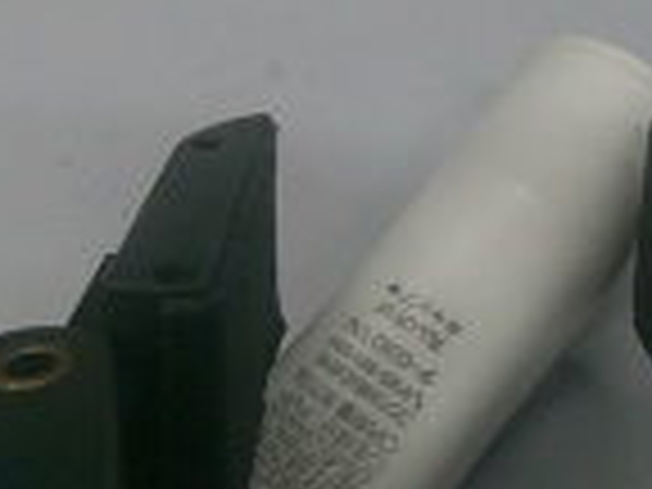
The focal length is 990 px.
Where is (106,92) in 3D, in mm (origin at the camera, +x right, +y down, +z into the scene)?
(-32, -22, 141)

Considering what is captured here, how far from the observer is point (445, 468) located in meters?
0.10

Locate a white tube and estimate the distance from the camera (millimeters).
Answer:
[459,359], 99 millimeters

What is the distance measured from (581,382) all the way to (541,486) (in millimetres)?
14

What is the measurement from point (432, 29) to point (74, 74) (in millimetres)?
53

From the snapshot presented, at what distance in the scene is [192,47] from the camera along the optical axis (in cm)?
14.5

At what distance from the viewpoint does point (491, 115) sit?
11.4 centimetres

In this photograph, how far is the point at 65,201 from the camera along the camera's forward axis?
13.3 centimetres

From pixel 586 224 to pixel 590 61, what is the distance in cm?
2.0

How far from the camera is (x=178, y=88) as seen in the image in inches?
5.55

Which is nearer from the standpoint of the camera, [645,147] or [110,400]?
[110,400]

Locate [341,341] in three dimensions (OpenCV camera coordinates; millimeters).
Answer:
(2, 9, 99)

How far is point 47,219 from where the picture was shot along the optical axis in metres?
0.13

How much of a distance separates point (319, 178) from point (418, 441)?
1.82 inches

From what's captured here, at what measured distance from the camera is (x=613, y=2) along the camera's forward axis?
14.5 cm

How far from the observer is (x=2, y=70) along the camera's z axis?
144 millimetres

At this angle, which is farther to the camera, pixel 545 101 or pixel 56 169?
pixel 56 169

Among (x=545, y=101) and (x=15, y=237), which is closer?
(x=545, y=101)
